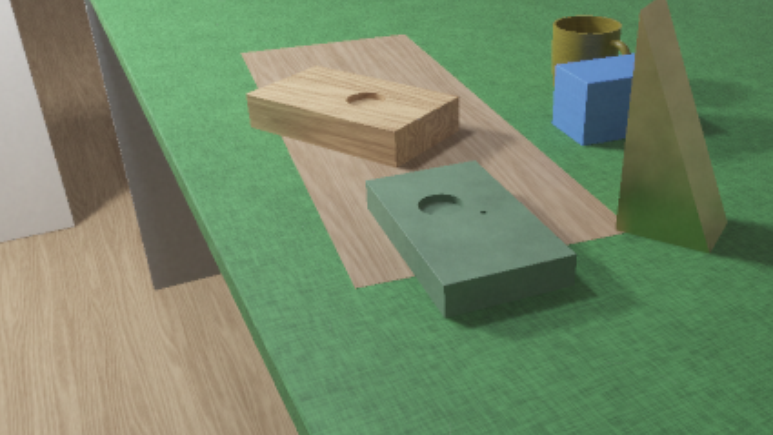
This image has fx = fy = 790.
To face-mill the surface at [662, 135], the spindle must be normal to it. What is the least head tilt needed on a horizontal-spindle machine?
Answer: 0°.
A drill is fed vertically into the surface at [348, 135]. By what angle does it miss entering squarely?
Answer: 90°.
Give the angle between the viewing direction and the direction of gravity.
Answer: 62°.
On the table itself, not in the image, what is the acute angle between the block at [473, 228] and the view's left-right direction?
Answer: 71°.
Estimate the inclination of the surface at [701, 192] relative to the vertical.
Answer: 22°.
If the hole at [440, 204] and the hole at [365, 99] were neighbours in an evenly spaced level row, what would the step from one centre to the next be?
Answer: 9 in.
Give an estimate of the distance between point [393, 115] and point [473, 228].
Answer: 9 in.
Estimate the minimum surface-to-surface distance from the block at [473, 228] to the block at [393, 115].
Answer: 3 in.
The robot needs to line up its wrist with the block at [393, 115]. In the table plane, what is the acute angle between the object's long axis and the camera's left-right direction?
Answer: 37°.
